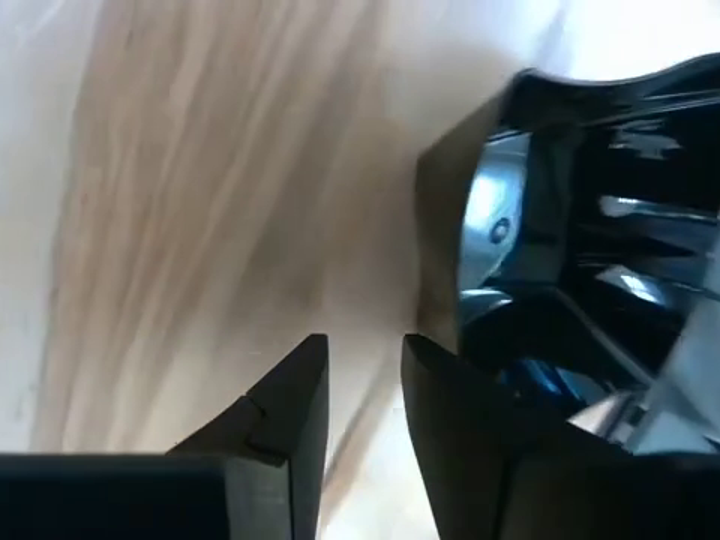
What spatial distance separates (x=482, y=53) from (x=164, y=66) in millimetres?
69

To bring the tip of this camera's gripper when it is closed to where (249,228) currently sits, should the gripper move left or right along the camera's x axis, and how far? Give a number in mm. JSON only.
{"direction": "left", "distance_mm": 24}

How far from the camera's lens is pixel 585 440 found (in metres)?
0.064

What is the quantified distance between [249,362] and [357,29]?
0.074 metres

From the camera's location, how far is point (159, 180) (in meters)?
0.085

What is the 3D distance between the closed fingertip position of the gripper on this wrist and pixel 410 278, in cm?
2.6

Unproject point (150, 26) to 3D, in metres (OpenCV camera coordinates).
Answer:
(-0.033, -0.039, 0.075)

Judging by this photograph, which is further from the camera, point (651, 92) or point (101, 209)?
point (651, 92)

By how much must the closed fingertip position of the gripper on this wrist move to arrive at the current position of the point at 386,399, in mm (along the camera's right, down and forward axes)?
(5, 17, 30)

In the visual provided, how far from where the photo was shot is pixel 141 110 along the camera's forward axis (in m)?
0.079

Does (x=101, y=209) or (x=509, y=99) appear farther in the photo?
(x=509, y=99)

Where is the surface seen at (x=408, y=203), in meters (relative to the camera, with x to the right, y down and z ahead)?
(0.011, -0.016, 0.116)

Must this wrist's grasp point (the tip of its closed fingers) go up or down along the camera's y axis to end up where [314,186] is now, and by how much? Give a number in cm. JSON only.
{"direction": "up", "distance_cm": 3.7}

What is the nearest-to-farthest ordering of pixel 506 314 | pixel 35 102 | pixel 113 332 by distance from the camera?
pixel 35 102 < pixel 113 332 < pixel 506 314

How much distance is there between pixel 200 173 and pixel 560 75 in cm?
9.3

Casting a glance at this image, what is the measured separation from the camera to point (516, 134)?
121 mm

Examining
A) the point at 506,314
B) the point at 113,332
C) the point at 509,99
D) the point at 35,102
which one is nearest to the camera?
the point at 35,102

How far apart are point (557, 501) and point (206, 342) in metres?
0.074

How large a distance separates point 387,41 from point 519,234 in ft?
0.211

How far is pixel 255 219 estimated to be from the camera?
0.318 ft

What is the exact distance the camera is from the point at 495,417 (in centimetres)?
6.9

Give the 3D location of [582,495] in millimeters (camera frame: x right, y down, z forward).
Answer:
(21, 21, 46)

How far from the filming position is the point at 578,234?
5.60 inches

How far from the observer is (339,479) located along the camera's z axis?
14.3cm

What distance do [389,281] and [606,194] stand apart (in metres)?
0.065

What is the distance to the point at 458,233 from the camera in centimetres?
11.7

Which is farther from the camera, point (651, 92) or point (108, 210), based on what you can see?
point (651, 92)
